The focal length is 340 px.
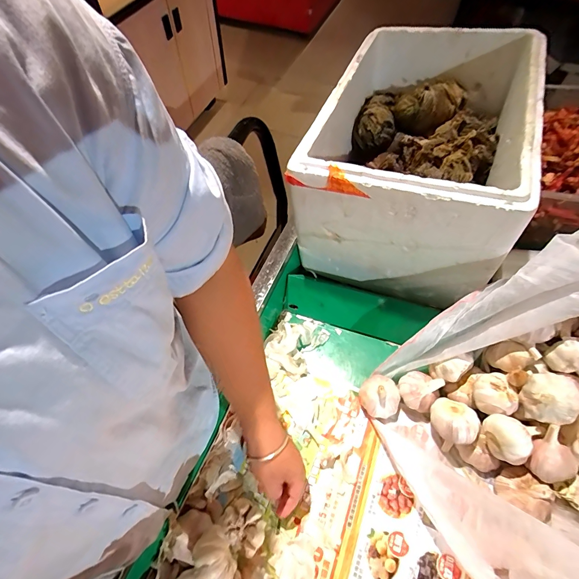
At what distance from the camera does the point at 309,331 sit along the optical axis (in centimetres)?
55.9

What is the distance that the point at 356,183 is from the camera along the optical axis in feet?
1.366

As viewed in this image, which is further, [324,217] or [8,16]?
[324,217]

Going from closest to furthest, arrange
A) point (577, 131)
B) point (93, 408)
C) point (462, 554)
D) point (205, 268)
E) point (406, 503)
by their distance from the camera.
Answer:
1. point (93, 408)
2. point (205, 268)
3. point (462, 554)
4. point (406, 503)
5. point (577, 131)

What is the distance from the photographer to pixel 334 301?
553 millimetres

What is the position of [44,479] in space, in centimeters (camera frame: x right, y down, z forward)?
(-13.2, 10.2, 18.1)

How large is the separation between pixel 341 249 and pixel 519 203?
0.238m

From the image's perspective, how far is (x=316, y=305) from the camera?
567mm

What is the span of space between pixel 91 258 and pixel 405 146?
56.5cm

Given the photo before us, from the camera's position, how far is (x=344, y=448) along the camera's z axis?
0.462 meters

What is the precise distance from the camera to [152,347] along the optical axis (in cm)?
21.0

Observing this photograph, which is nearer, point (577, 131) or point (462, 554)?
point (462, 554)

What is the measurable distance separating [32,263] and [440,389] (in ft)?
1.519

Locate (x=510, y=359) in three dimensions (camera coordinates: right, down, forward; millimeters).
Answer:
(279, 89, 424)

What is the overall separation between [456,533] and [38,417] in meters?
0.425

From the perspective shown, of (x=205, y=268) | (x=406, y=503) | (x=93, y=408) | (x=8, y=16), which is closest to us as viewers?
(x=8, y=16)

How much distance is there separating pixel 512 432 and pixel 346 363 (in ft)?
0.736

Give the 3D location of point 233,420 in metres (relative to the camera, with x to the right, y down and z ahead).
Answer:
(-0.081, 0.190, 0.489)

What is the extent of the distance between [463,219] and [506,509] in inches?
13.00

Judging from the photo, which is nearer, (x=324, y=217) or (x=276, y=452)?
(x=276, y=452)

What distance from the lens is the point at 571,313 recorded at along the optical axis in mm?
382

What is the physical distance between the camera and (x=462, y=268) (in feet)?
1.497

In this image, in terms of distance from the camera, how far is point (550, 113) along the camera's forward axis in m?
0.586
